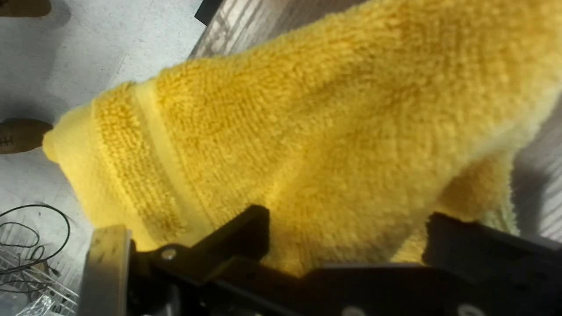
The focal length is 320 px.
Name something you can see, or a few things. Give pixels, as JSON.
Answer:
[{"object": "towel", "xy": [315, 144]}]

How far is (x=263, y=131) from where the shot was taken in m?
0.12

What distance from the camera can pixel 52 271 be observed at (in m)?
1.06

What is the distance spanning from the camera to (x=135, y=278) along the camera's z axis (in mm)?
89

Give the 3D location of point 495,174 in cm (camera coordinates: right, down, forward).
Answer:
(7.7, 0.6, 11.6)

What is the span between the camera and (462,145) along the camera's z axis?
0.10 meters

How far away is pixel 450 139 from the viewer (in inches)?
4.00

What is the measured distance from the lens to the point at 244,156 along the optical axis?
0.424ft

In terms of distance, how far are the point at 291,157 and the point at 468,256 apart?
7.2 centimetres

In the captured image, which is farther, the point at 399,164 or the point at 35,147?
the point at 35,147

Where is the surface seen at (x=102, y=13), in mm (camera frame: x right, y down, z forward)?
(-432, -352, 783)

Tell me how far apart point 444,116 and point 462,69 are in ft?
0.05

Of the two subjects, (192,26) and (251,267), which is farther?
(192,26)

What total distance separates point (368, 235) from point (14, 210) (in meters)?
1.25

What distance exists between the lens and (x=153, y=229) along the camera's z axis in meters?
0.14

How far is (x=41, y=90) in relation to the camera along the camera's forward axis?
86.8 cm

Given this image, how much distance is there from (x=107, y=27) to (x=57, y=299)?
2.820ft

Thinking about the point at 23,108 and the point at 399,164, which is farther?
the point at 23,108
